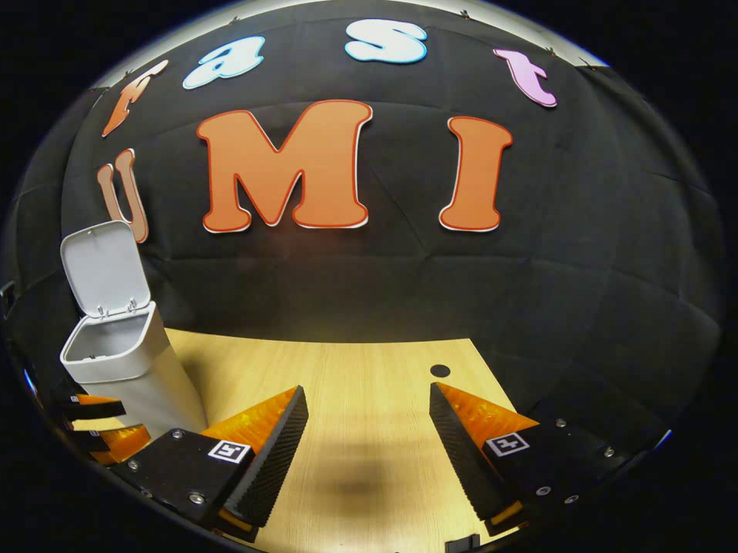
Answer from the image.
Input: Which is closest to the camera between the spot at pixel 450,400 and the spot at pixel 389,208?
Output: the spot at pixel 450,400
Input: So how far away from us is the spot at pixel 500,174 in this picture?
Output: 41.9 cm
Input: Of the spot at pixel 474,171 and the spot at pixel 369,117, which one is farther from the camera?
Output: the spot at pixel 474,171
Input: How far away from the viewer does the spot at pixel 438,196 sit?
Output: 44.6 cm
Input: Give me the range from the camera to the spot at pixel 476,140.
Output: 38.3 cm
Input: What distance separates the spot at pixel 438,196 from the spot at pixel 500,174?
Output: 15.2 cm
